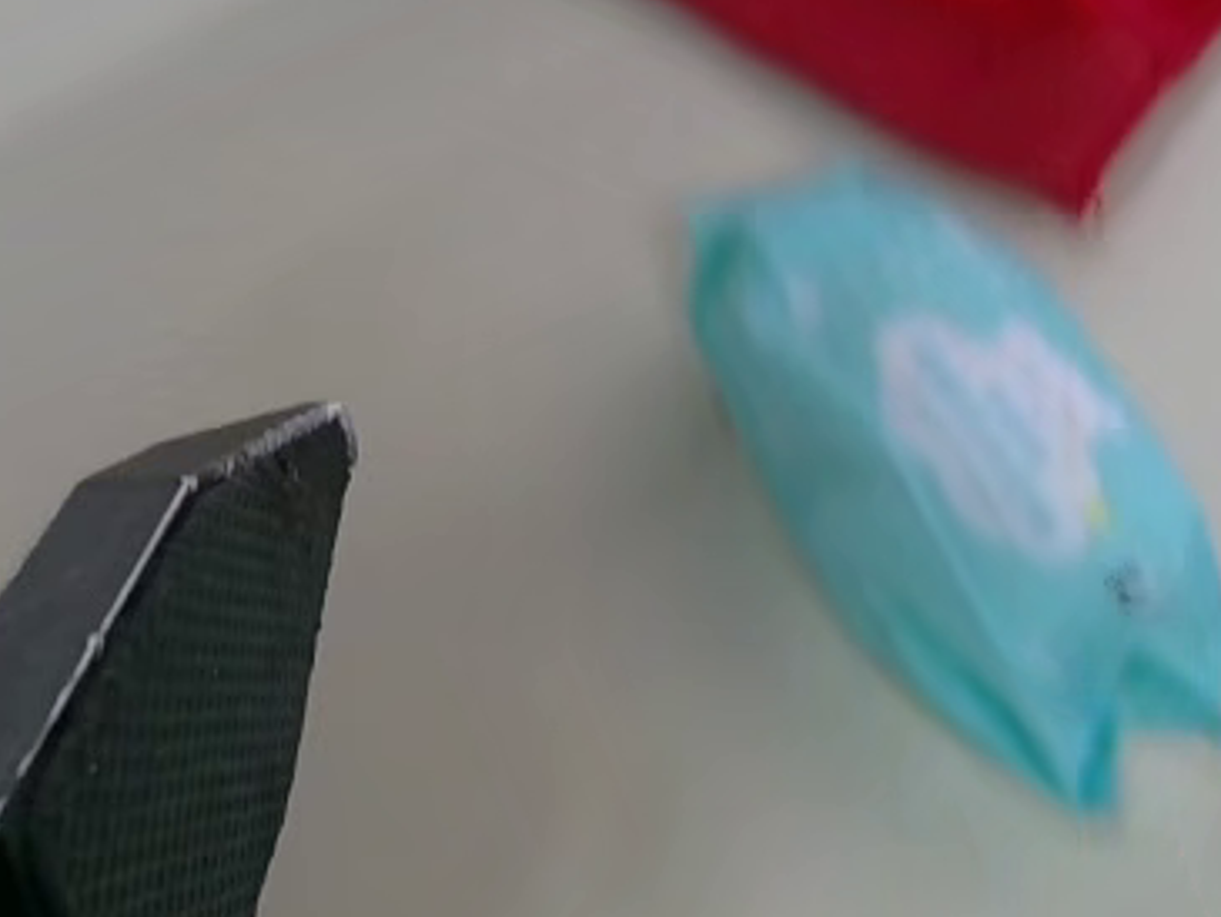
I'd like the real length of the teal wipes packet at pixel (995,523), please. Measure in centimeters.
9.1
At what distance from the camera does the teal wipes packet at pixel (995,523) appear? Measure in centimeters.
16.9
